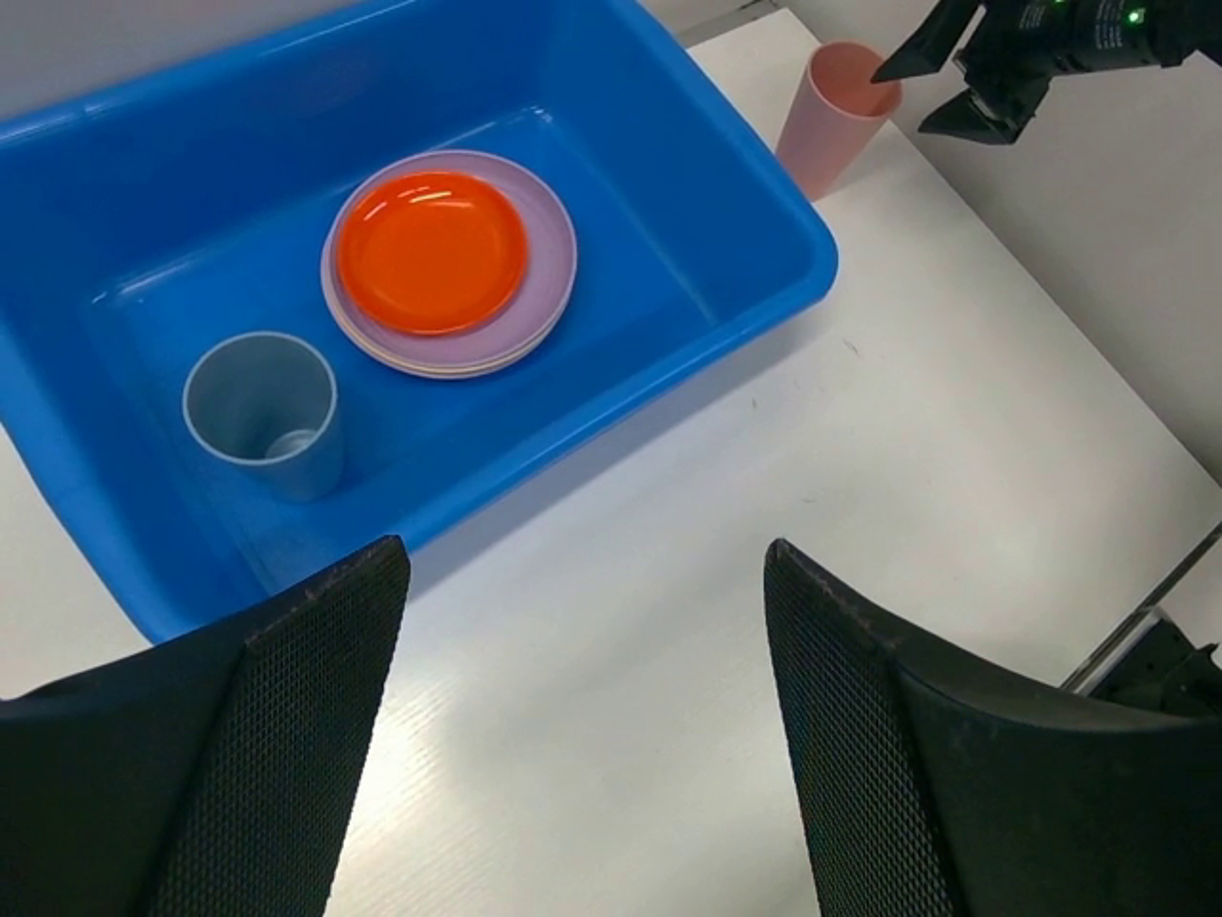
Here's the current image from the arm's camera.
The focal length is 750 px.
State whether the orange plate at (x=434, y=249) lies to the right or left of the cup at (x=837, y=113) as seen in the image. left
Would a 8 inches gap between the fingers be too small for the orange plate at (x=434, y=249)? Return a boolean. false
